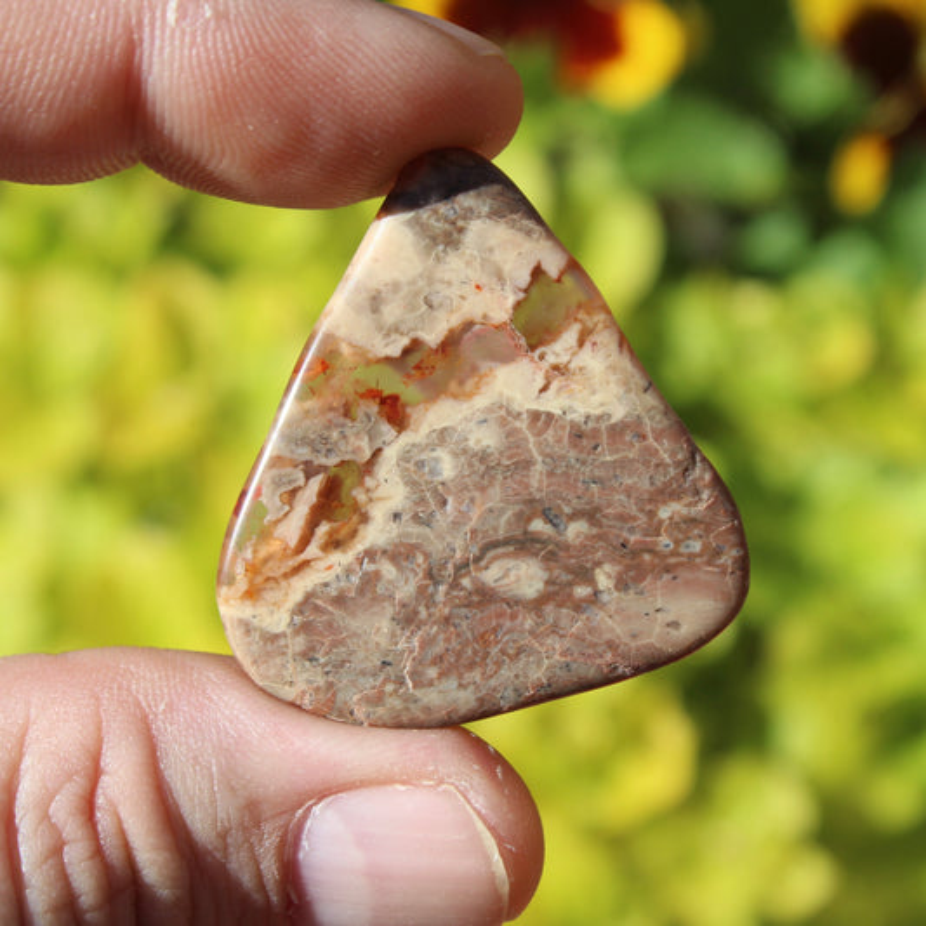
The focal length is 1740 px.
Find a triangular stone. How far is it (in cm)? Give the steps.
Position in the image: (469, 480)
Edge pixels: (459, 720), (485, 162)
Apparent span = sqrt((485 - 459)**2 + (720 - 162)**2) = 559 px
Real span ~ 3.7 cm
Distance = focal length * real span / apparent span = 1740 * 3.7 / 559 = 11.5 cm
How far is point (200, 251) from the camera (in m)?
0.16
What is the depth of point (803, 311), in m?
0.16
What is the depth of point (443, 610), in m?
0.12
